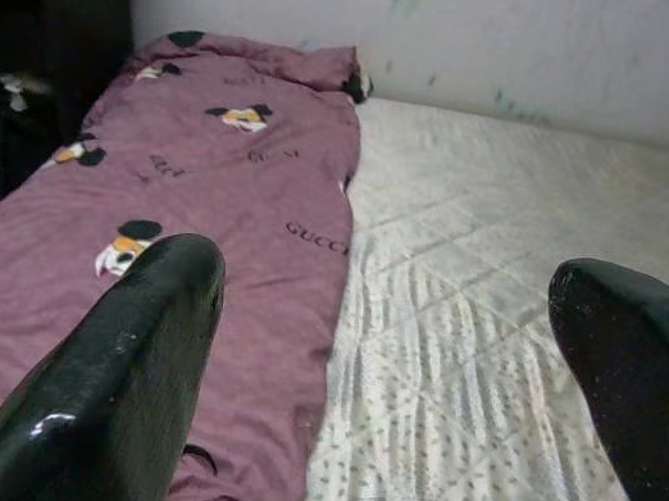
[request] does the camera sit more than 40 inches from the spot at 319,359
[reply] nope
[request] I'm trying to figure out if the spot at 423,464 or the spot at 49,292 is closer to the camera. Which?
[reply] spot at 423,464
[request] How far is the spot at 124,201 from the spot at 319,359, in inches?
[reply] 16.0
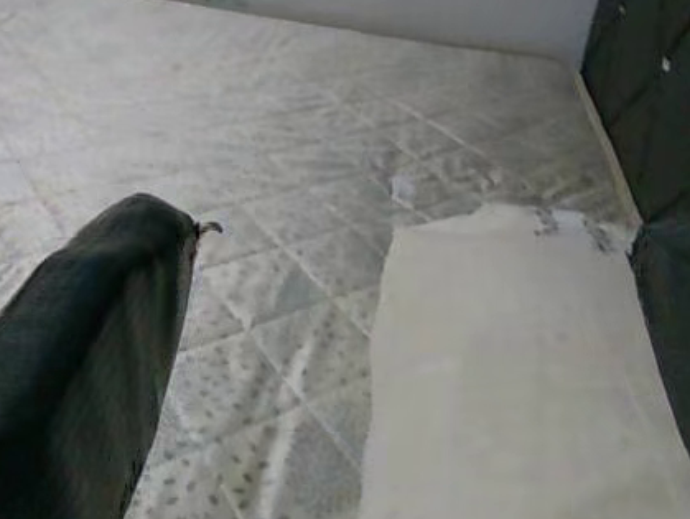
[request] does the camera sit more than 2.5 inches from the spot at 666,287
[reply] yep
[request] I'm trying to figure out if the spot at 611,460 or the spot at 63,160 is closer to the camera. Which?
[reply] spot at 611,460
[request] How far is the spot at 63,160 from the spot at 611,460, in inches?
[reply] 28.5
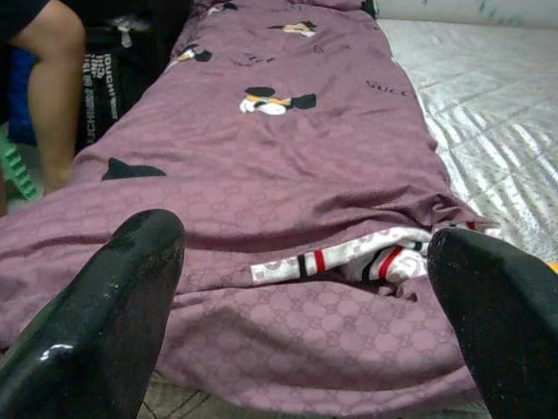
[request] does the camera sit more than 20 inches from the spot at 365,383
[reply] nope
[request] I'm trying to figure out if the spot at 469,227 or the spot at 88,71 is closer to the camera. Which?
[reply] spot at 469,227
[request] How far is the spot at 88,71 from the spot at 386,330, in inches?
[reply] 46.2
